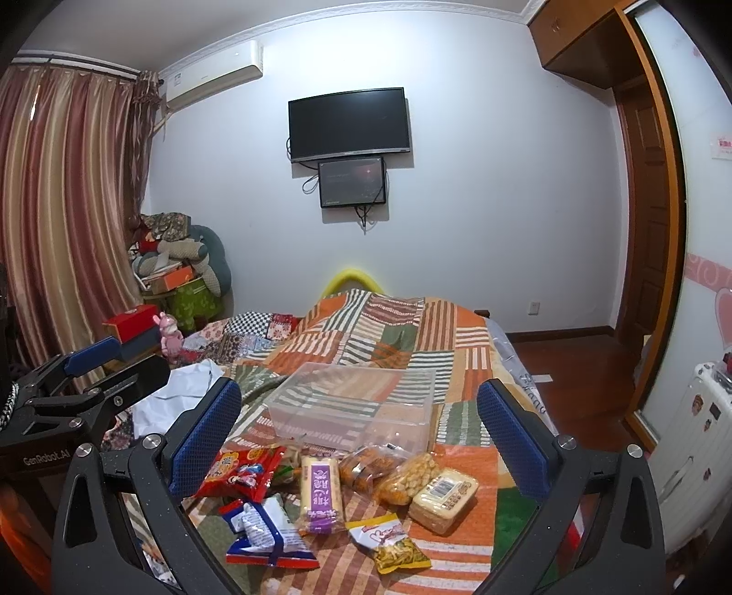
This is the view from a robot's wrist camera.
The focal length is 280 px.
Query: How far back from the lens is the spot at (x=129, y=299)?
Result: Around 1450 millimetres.
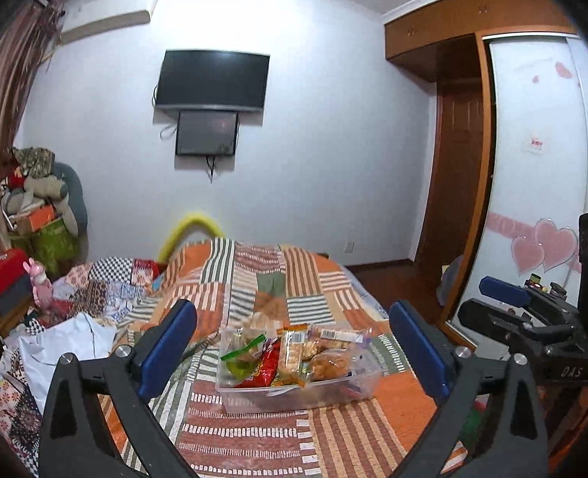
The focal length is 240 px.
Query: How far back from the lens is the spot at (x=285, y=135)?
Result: Around 1549 millimetres.
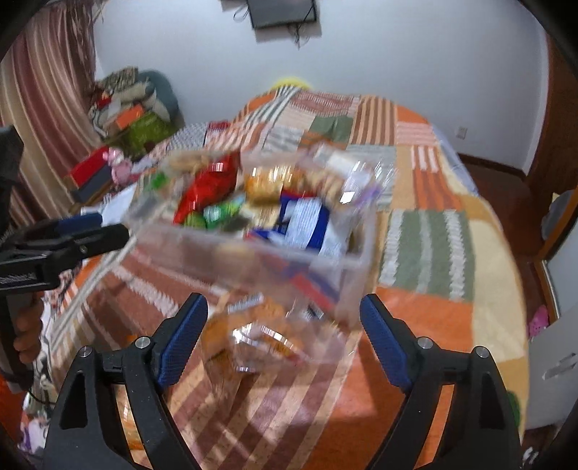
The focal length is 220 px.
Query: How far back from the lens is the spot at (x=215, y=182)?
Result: Around 214 millimetres.
